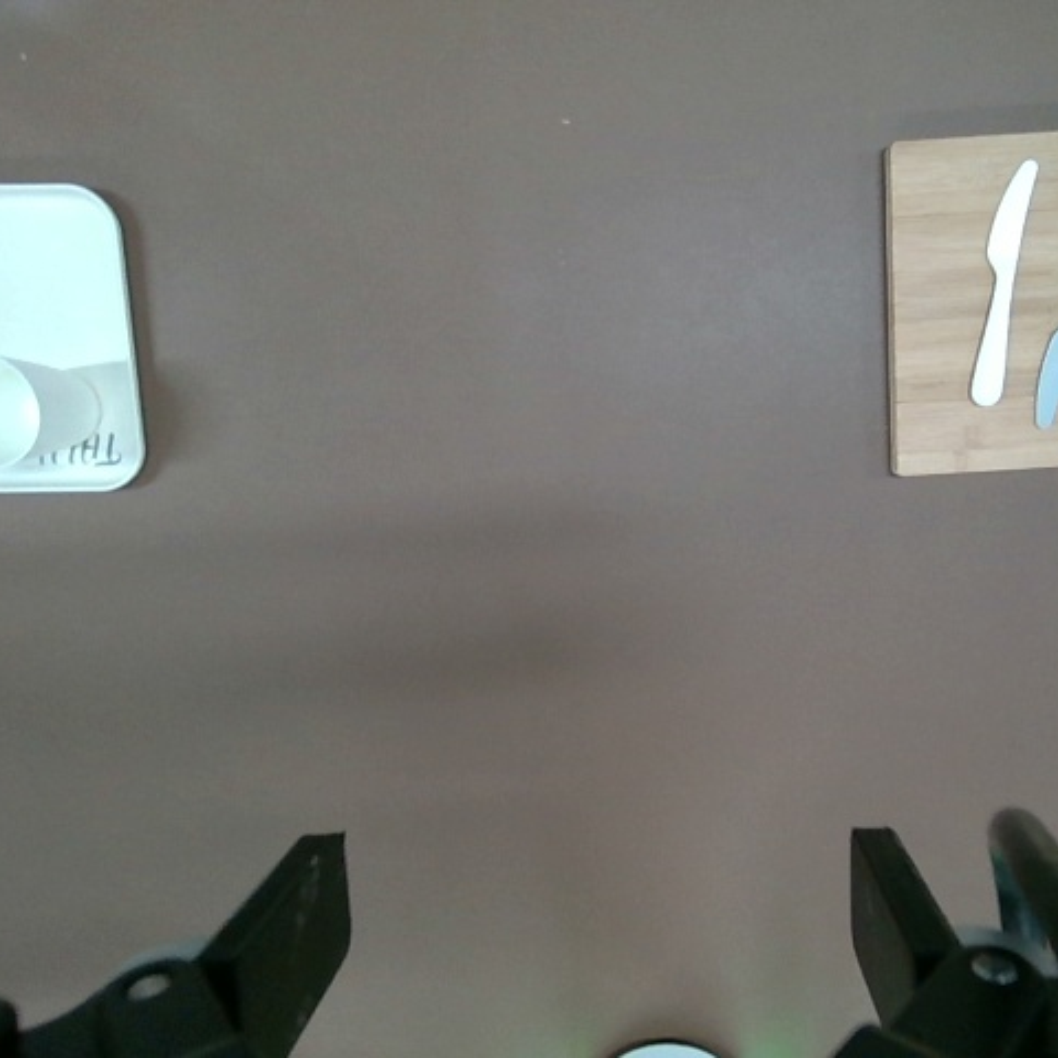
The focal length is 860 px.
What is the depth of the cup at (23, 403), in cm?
56.7
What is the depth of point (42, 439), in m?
0.574
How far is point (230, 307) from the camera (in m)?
0.626
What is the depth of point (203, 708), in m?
0.674
